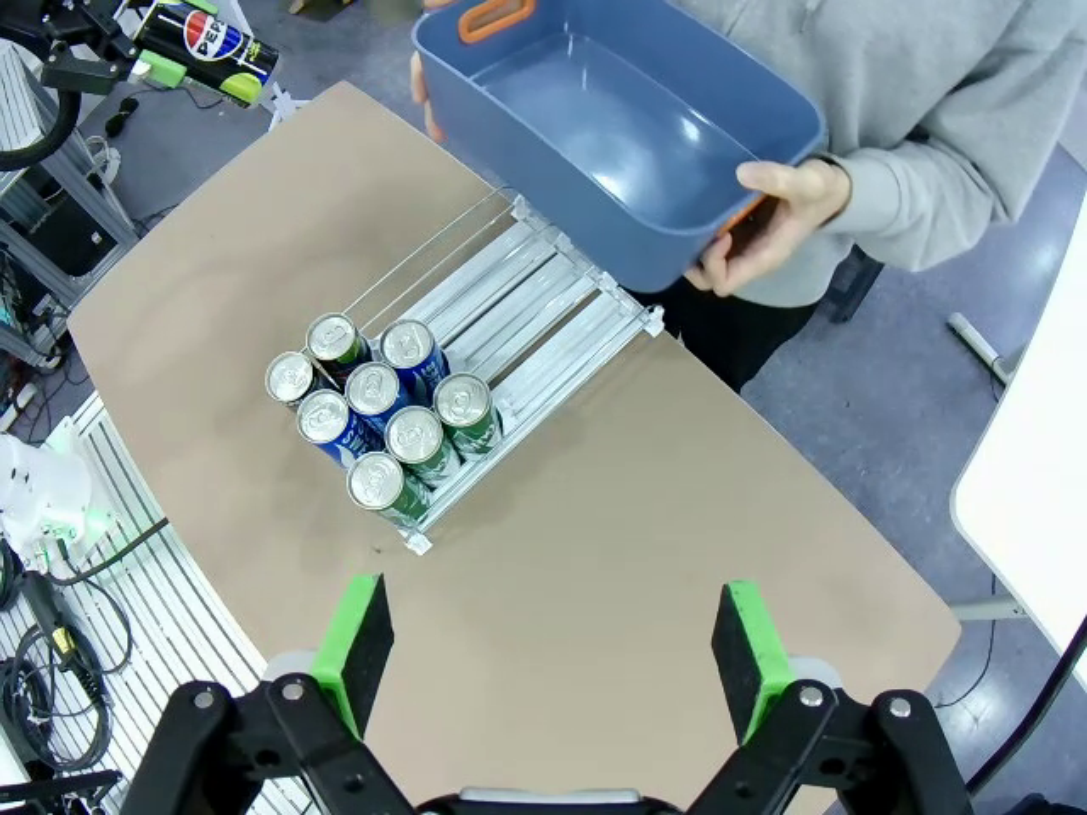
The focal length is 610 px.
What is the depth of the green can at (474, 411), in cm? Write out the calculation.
Physical size ≈ 4.6 cm
Edge pixels: (446, 427), (492, 402)
Size in pixels = √((492 - 446)² + (427 - 402)²) = 52 px
Distance = focal length × physical size / size in pixels = 610 × 4.6 / 52 = 54.0 cm
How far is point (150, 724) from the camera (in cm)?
69.3
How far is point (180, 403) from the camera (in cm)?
69.6
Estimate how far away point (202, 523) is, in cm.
65.0
